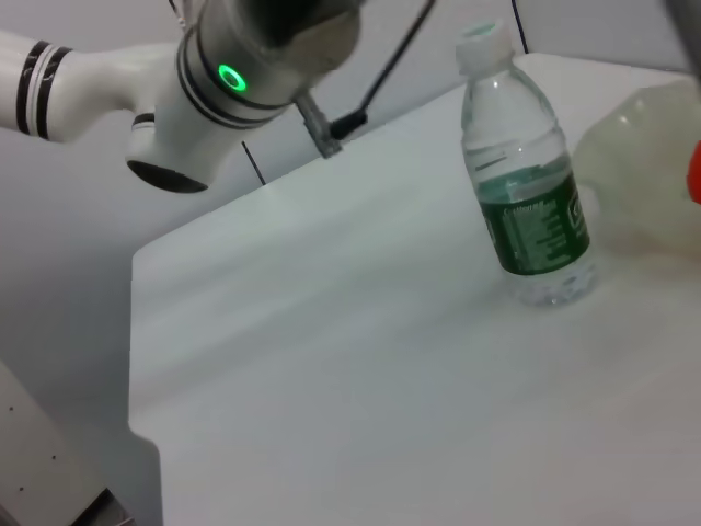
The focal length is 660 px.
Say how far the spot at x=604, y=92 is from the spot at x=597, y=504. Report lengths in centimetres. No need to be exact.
51 centimetres
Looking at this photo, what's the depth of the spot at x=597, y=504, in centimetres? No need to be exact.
31 centimetres
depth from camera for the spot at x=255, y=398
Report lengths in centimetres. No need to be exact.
48 centimetres
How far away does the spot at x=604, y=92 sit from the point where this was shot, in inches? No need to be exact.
27 inches
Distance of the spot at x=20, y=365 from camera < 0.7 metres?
no
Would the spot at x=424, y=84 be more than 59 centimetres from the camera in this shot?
yes
